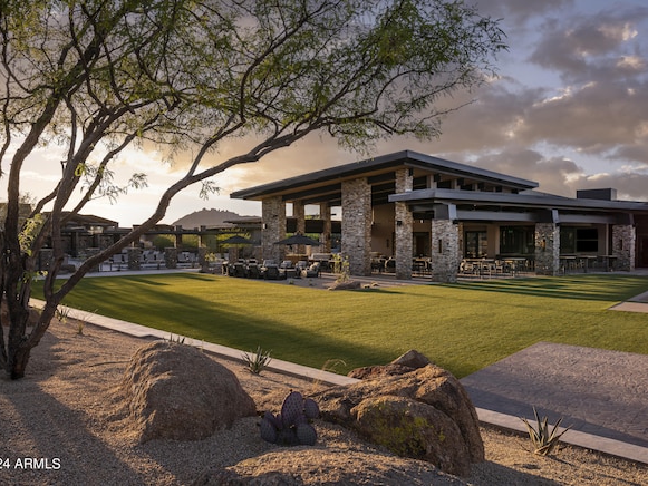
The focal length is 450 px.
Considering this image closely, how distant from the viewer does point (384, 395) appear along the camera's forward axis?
3.71 meters

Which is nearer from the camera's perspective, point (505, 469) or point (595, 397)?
point (505, 469)

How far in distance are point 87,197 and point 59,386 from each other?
2.54 meters

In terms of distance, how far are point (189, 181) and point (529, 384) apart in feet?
16.5

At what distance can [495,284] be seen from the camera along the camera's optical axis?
58.5ft

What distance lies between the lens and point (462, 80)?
6174mm

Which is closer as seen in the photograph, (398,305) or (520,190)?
(398,305)

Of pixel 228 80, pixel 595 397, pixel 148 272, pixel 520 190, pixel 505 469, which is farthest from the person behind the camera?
pixel 520 190

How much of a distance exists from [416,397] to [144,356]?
2.53m

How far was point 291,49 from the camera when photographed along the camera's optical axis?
242 inches

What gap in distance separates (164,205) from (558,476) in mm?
4773

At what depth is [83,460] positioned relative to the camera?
324 cm

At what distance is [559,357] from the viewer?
277 inches

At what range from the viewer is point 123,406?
13.3ft

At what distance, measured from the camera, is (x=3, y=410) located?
4133 millimetres

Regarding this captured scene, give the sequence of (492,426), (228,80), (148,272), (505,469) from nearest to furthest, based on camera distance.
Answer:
(505,469) < (492,426) < (228,80) < (148,272)

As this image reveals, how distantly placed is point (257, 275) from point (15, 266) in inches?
650

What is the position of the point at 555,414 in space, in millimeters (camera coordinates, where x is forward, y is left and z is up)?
(4798, -2515, -1855)

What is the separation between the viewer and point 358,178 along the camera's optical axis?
77.7ft

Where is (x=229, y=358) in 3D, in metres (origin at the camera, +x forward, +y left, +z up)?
(6.81, 1.43, -1.74)

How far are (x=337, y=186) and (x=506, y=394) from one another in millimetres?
22211

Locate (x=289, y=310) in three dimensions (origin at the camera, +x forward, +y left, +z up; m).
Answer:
(11.74, 0.90, -1.76)

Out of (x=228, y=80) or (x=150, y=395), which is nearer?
(x=150, y=395)
